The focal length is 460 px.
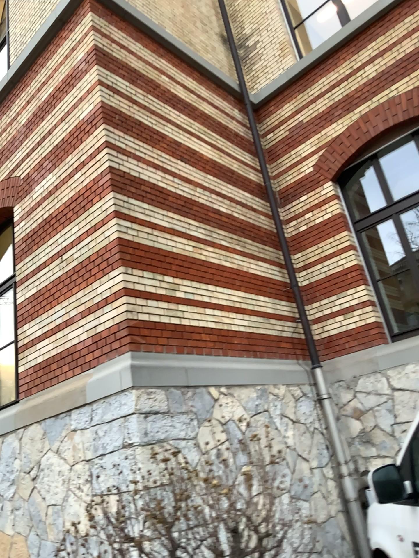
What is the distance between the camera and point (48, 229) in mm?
4926

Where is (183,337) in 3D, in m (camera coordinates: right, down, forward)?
(-0.24, 0.62, 4.42)

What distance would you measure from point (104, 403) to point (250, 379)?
155 centimetres

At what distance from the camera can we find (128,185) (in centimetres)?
452

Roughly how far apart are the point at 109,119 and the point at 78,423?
9.93ft

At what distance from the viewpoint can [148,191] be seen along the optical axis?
4672 millimetres

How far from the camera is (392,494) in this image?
261 centimetres

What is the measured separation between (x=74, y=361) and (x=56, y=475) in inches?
38.5

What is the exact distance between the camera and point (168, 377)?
3.94 m

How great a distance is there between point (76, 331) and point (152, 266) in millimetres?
949

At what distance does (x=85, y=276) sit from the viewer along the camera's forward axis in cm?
444

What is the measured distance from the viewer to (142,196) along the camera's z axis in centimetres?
457

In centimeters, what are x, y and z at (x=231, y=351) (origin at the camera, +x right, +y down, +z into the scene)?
(24, 80, 476)

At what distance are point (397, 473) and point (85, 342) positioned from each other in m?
2.81

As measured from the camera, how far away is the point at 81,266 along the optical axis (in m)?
4.50

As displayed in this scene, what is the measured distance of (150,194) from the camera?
4.68 meters

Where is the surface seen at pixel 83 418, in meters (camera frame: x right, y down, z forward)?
(-1.05, 1.21, 3.85)
